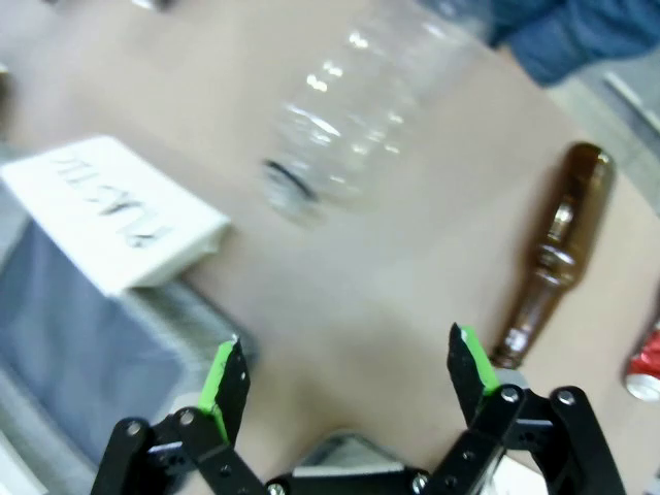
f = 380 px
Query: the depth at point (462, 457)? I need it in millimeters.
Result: 73 mm.
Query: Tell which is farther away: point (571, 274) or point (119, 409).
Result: Point (119, 409).
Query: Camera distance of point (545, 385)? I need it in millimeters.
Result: 218 mm.
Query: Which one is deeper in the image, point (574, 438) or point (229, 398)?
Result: Point (229, 398).
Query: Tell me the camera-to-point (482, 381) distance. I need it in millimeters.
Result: 106 mm.
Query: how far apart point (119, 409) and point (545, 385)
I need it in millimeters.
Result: 307 mm.
